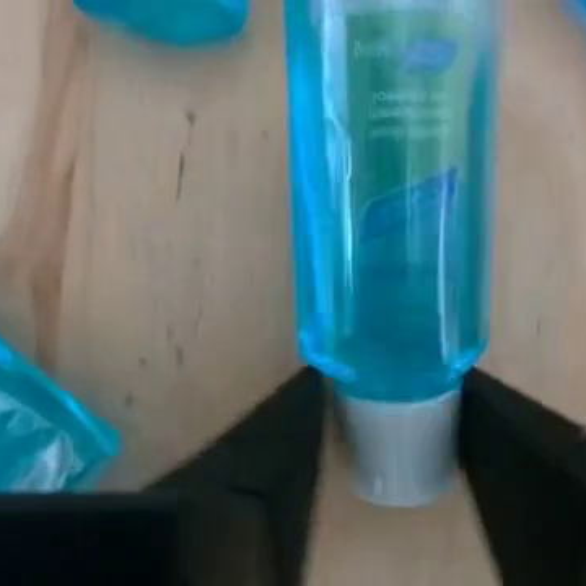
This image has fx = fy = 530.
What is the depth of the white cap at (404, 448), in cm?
9.4
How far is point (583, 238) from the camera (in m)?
0.120
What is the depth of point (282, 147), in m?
0.114
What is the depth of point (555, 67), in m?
0.124
